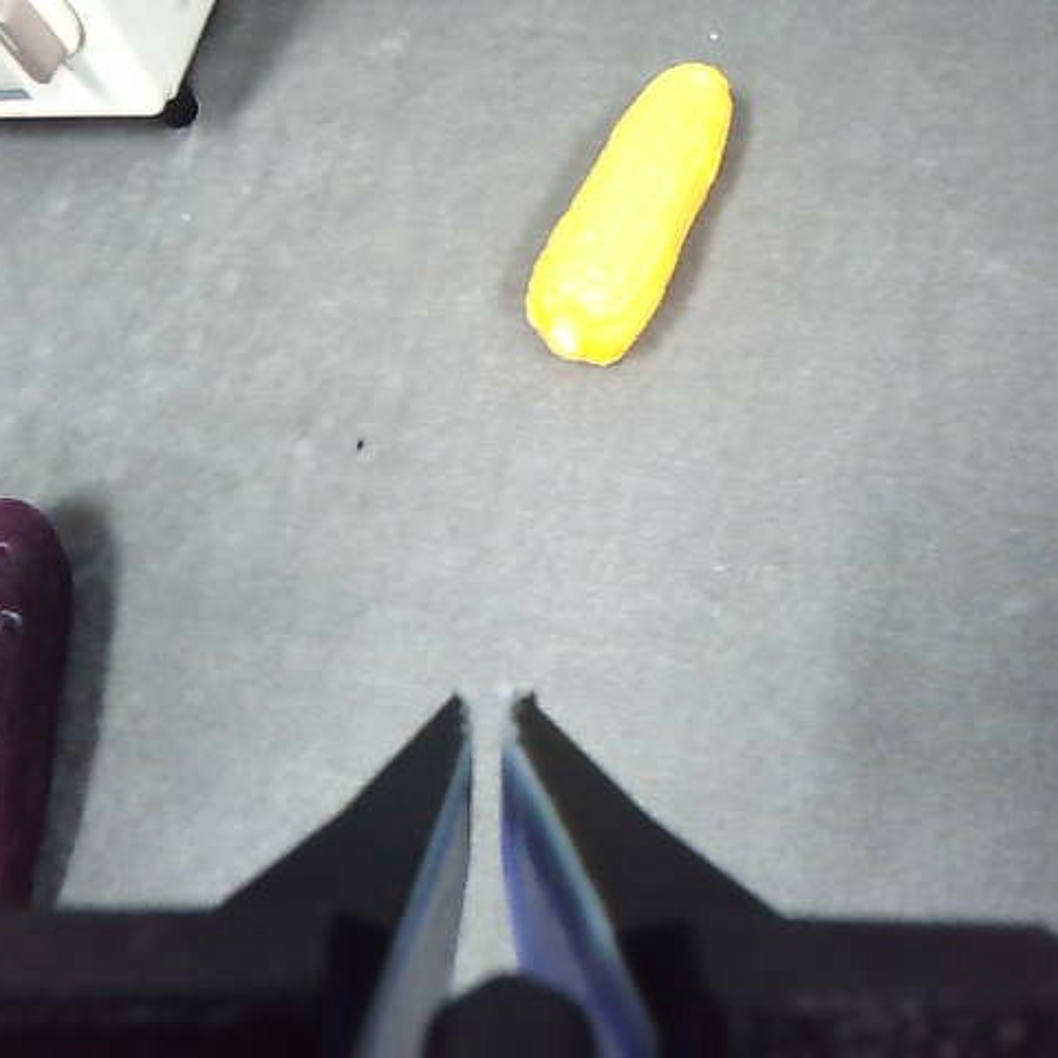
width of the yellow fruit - 4 cm
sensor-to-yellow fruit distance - 34 cm
